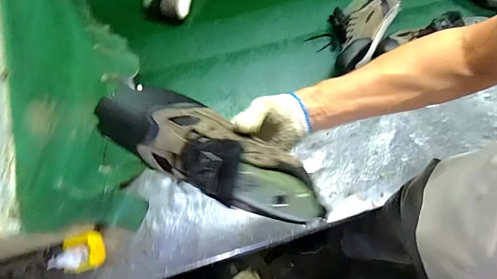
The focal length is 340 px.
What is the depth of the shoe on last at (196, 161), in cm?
40.4
